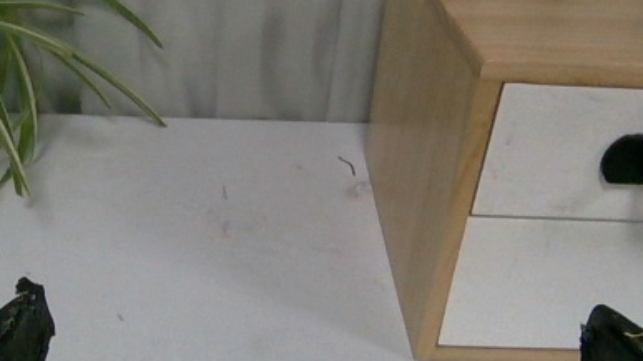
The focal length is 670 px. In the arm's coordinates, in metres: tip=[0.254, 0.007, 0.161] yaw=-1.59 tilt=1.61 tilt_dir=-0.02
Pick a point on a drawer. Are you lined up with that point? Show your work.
Drawer: pixel (555, 152)
Going straight down, the gripper lands: below the image
Offset right in the image ≈ 0.156 m
Offset up in the image ≈ 0.227 m
Image right, in the arm's axes = (cos(yaw), sin(yaw)) = (cos(-1.59), sin(-1.59)) = (-0.019, -1.000)
Image up, in the arm's axes = (-sin(yaw), cos(yaw)) = (1.000, -0.019)
Move = offset right · image right + offset up · image up = 0.156 · (-0.019, -1.000) + 0.227 · (1.000, -0.019) = (0.224, -0.160) m
New position = tip + move = (0.254, 0.007) + (0.224, -0.160) = (0.478, -0.153) m
Length of the move = √(0.224² + (-0.160)²) = 0.275 m
Lined up (within 0.02 m)? 0.275 ≥ 0.02, so no
